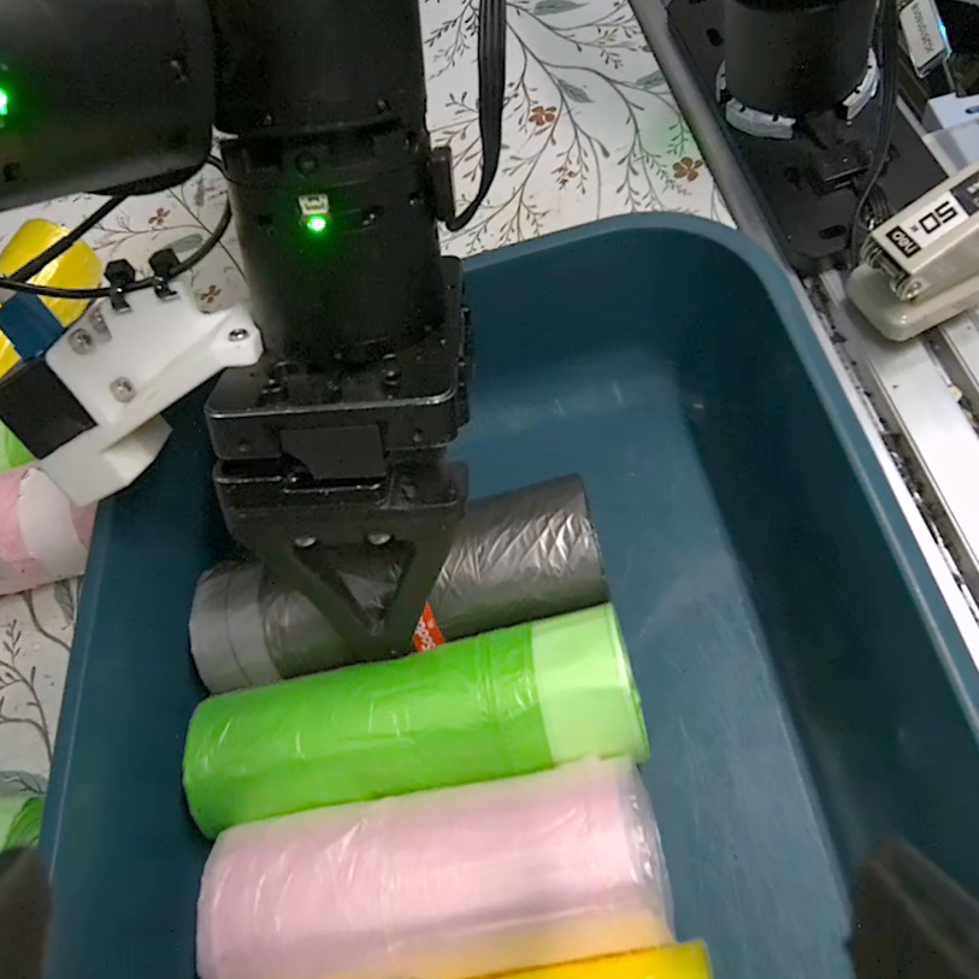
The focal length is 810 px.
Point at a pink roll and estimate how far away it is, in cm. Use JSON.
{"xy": [503, 874], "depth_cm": 20.8}
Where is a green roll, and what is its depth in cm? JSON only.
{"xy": [520, 700], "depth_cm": 24.0}
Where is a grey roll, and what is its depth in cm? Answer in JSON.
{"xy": [520, 564], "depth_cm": 26.8}
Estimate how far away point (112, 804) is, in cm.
25.1
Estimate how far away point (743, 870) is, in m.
0.24
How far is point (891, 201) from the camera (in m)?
0.34
